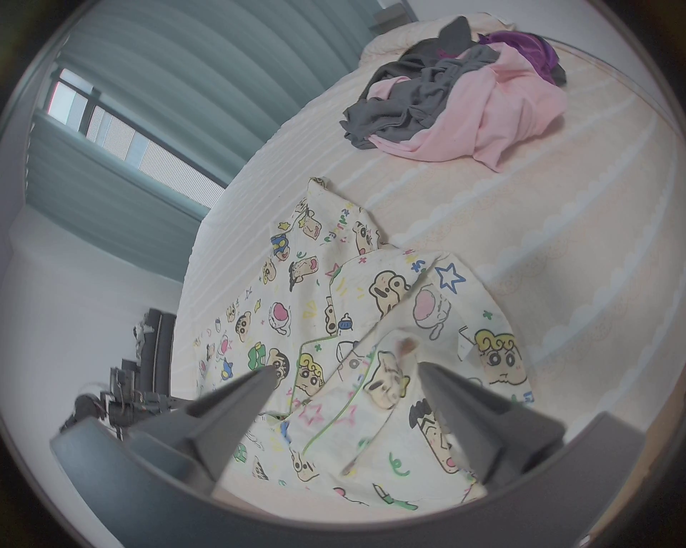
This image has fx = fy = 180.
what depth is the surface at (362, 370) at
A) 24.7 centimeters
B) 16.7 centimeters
B
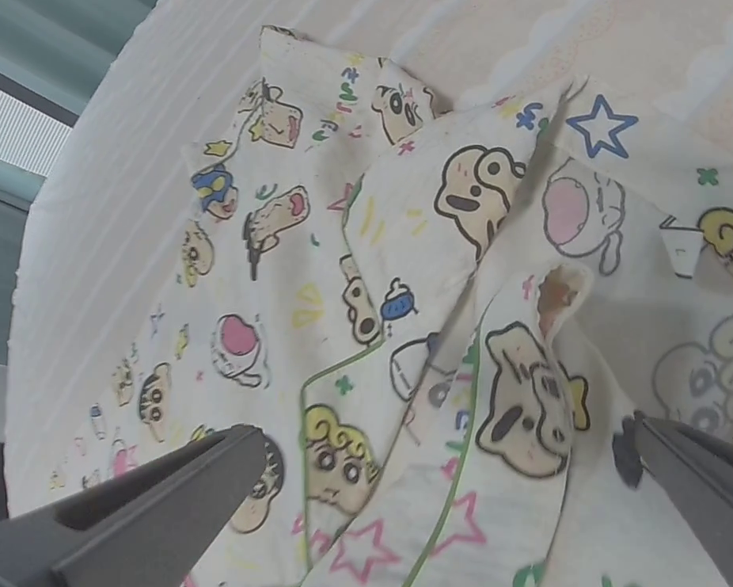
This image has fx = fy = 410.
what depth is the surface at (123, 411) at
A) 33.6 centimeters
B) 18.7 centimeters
A
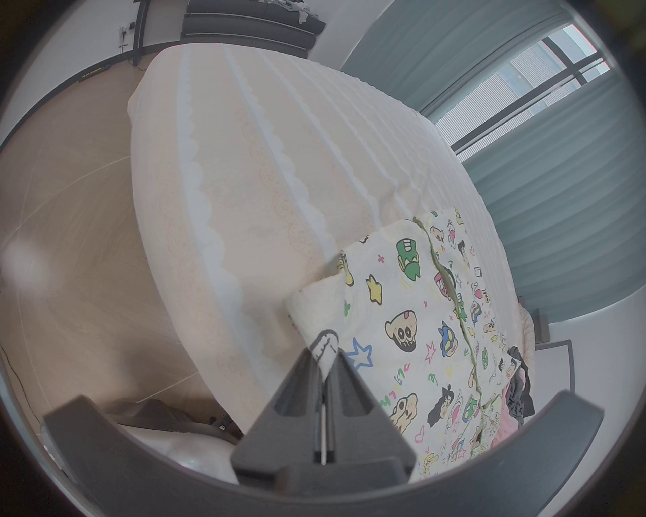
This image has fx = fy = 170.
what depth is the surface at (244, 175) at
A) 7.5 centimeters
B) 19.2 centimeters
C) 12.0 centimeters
C
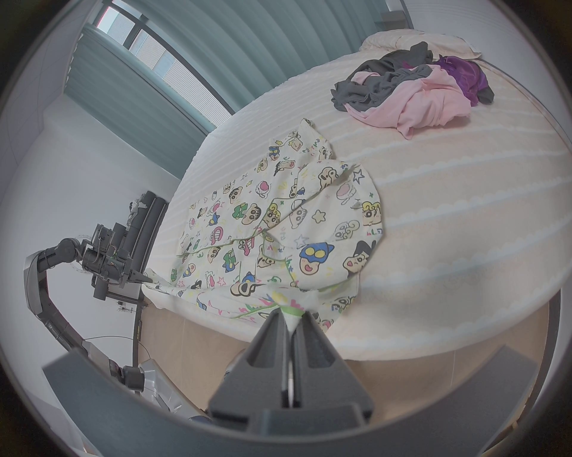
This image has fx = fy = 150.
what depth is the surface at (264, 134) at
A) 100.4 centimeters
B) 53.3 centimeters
B
